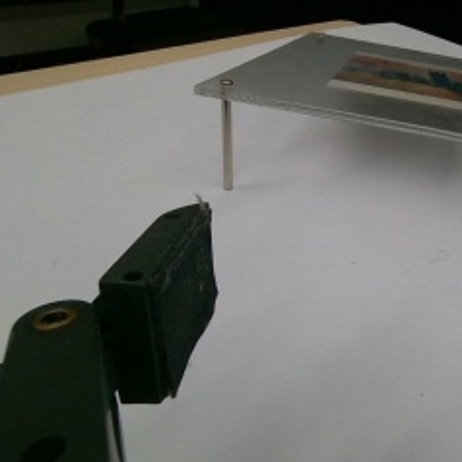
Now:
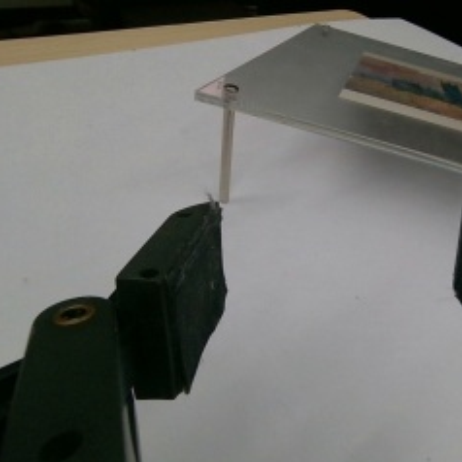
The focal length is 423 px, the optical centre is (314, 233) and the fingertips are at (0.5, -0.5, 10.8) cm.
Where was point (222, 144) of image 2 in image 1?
[223, 135]
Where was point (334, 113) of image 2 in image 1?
[325, 98]
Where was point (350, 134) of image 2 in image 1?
[340, 113]
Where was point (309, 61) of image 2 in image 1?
[302, 60]
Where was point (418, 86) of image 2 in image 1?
[406, 75]
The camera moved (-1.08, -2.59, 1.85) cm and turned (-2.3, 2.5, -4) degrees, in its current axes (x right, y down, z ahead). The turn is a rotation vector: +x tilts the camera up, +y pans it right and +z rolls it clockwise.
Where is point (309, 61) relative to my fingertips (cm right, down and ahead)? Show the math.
Match in image 1: (302, 60)
Lens distortion: small
With the camera's turn undone = (302, 60) rotated by (2.3, -2.5, 4) degrees = (296, 38)
Parallax in y = 38 − 61 = -23 px
Pixels from centre = 38 − 233 = -195 px
Depth = (focal length × move down − pixels from centre × move ahead) / parallax = (423 × (-2.59) − (-195) × 1.85) / (-23) = (-1095.57 − (-360.75)) / (-23) = -734.82 / (-23) = 31.9 cm
Right of the camera = (x − centre x) × depth / focal length = (309 − 314) × 31.9 / 423 = -0.4 cm
Down from the camera = (y − centre y) × depth / focal length = (61 − 233) × 31.9 / 423 = -13.0 cm
Offset = (right, down, depth) − fingertips = (-0.4, -13.0, 31.9) − (0.5, -0.5, 10.8) = (-0.9, -12.5, 21.1) cm
Between the fingers? no
